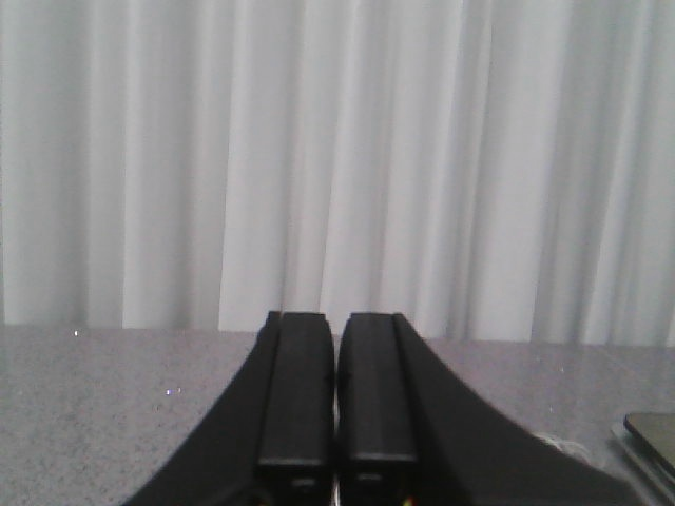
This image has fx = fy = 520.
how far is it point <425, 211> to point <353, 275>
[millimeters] 139mm
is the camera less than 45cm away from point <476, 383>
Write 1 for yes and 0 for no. 0
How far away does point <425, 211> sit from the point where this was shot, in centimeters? 74.0cm
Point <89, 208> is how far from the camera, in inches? 29.2in
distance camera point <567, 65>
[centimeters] 72.0cm
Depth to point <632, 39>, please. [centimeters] 72.1cm
